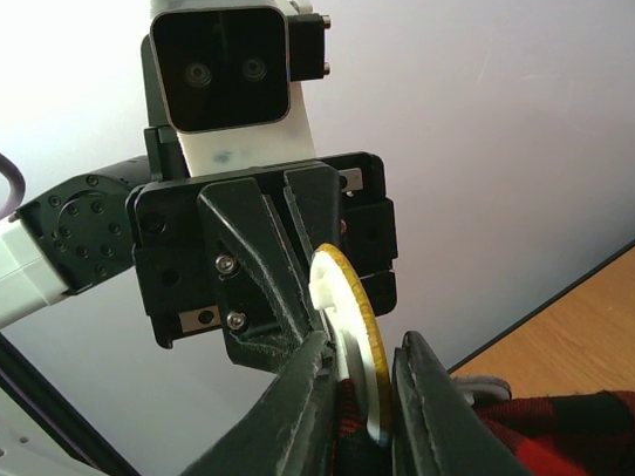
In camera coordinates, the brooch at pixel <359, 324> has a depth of 0.08 m.
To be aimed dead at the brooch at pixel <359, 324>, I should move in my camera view up.
